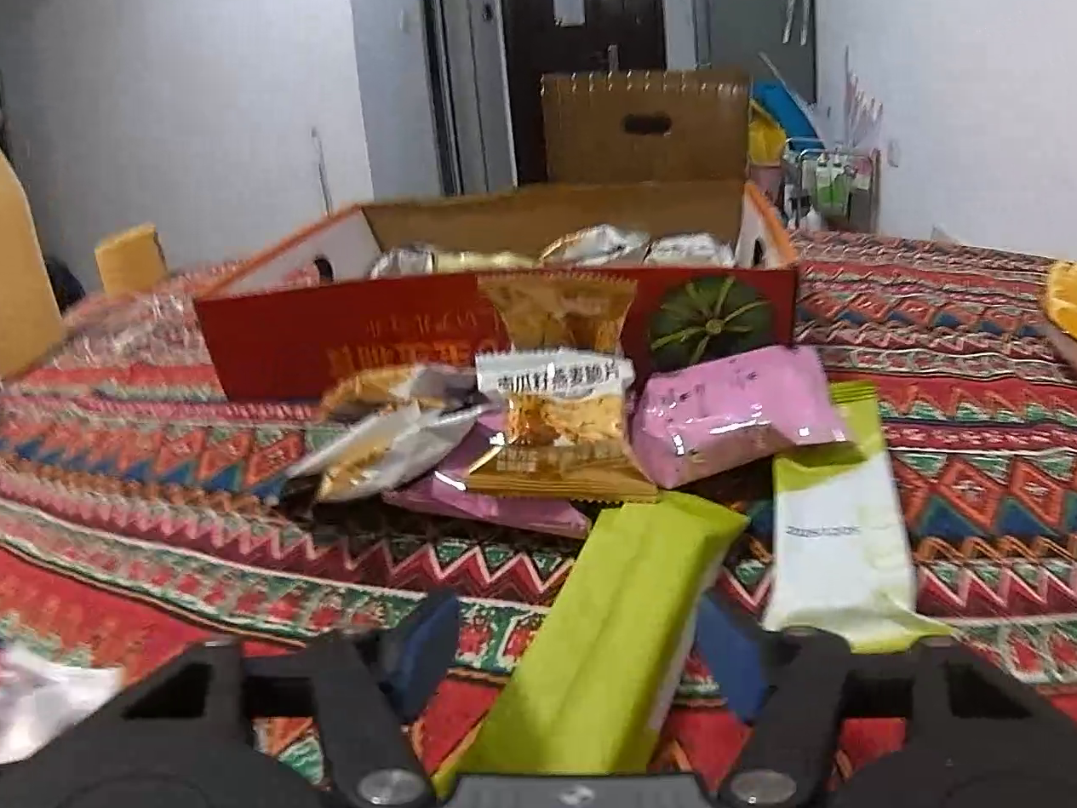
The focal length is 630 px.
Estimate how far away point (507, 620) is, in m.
0.197
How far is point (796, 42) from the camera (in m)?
2.326
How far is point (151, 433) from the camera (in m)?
0.322
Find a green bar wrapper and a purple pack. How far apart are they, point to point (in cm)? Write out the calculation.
Green bar wrapper: pixel (585, 703), depth ≈ 14.6 cm
Purple pack: pixel (717, 415), depth ≈ 23.1 cm
Gap across the image ≈ 9.0 cm
Depth gap = 23.1 − 14.6 = 8.5 cm
Distance = √(gap across the image² + depth gap²) = √(9.0² + 8.5²) = 12.4 cm
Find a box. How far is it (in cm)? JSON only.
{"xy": [282, 335], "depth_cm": 31.2}
